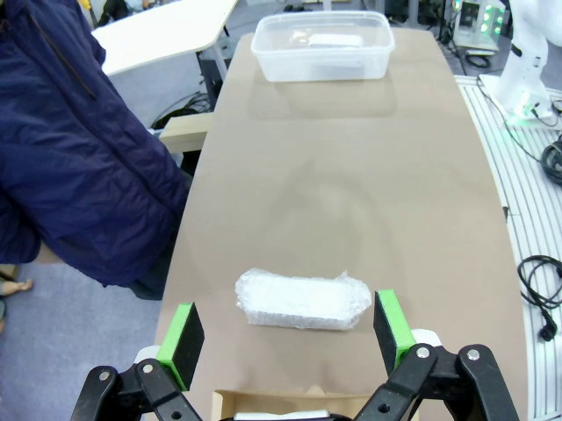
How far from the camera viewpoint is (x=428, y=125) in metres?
0.608

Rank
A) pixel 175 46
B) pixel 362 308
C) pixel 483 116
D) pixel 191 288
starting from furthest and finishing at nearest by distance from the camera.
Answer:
pixel 175 46 > pixel 483 116 > pixel 191 288 > pixel 362 308

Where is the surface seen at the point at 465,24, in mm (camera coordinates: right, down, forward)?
(1610, -1694, 2123)

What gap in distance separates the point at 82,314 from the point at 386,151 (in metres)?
1.798

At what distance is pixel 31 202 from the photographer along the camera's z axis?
0.414 m

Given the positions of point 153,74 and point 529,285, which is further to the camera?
point 153,74

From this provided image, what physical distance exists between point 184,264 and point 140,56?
88.6cm

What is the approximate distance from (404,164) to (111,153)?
1.813 ft

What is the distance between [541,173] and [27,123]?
1125mm

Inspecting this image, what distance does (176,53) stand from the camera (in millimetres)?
940

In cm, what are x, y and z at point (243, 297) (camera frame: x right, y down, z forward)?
(-5.2, 10.7, 40.6)

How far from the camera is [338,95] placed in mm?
687

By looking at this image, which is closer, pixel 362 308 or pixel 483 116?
pixel 362 308

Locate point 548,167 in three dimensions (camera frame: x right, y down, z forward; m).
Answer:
(0.698, -0.129, 0.625)

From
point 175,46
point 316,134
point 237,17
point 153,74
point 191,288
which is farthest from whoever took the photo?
point 237,17

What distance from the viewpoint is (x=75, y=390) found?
1286mm

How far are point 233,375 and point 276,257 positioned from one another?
0.200 m

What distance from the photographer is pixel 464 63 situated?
6.681ft

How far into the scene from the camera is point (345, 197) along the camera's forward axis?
55.0 cm

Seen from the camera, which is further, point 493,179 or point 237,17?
point 237,17

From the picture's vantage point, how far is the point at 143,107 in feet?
7.509

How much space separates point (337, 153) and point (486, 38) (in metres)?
2.746

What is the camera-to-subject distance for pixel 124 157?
1.858ft
